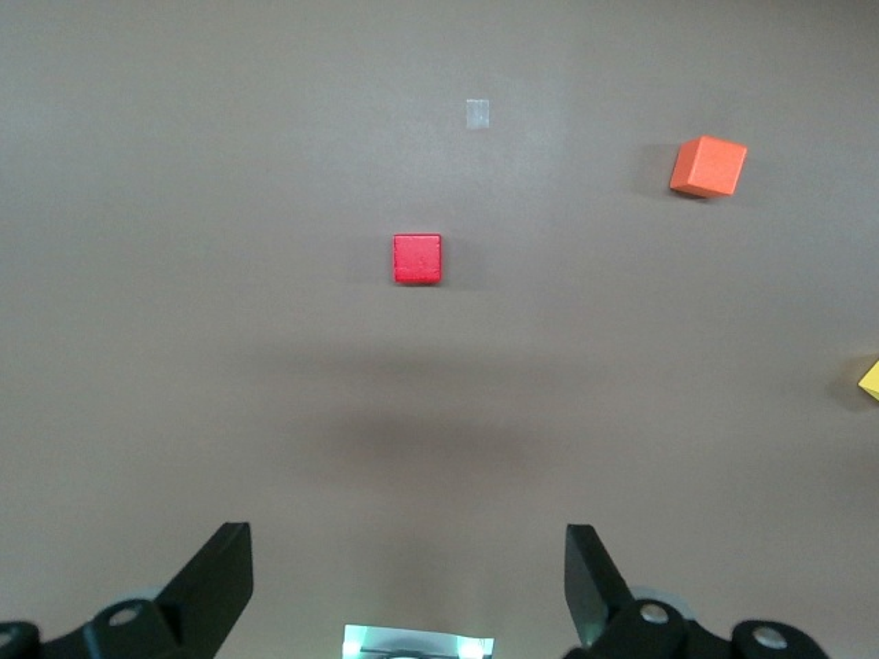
(1) What is the Euclidean distance from the gripper fingertips to the red block at (x=416, y=250)? Tell me briefly.
Solution: About 41.3 centimetres straight-line.
